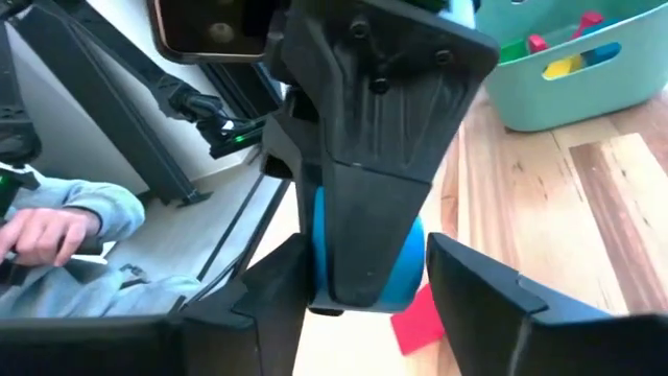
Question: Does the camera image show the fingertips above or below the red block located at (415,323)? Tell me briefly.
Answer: The fingertips appear above the red block located at (415,323) in the camera image.

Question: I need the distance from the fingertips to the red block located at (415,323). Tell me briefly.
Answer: Something like 13.9 cm.

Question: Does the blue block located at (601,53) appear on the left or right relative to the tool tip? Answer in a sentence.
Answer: I'd say right.

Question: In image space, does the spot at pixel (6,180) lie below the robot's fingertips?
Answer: No.

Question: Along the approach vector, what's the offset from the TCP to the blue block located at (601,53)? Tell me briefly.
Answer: 18.4 cm from the fingertips.

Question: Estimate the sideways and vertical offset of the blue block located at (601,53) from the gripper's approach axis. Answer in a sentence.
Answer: It's 19.0 cm to the right and 6.2 cm up.

